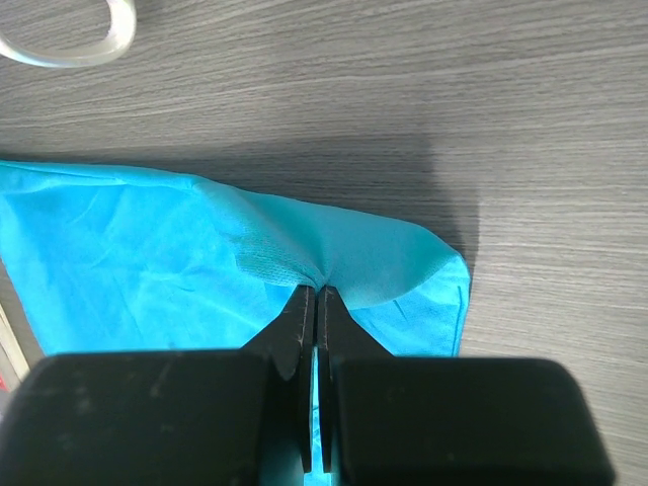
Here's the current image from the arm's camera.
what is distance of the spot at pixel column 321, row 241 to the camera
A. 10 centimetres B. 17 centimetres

B.

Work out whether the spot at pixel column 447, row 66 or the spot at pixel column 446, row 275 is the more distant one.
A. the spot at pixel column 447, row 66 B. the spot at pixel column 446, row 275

B.

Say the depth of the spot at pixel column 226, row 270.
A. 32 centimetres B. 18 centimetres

A.

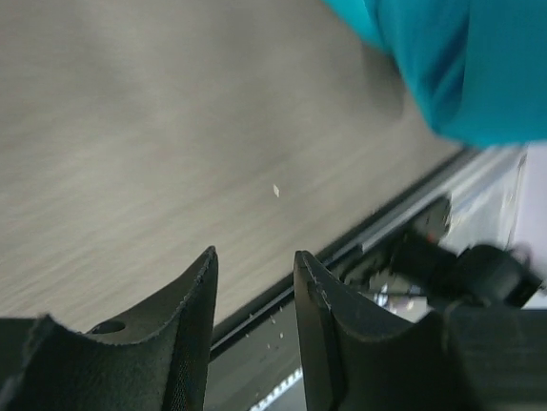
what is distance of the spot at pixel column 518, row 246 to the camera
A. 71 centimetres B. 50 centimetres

A.

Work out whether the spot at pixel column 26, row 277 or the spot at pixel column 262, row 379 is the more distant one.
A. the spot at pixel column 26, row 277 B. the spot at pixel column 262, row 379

B.

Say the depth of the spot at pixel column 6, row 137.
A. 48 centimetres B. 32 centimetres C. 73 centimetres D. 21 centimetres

D.

